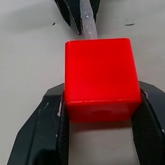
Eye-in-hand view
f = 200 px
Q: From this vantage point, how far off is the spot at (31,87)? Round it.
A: 11 cm or so.
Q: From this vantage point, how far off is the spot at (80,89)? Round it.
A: 8 cm or so.
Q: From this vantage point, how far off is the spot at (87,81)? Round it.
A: 8 cm or so.
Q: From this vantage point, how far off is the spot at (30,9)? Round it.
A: 14 cm or so.
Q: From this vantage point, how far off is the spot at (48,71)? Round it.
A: 11 cm or so.
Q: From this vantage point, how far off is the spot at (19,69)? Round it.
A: 11 cm or so.
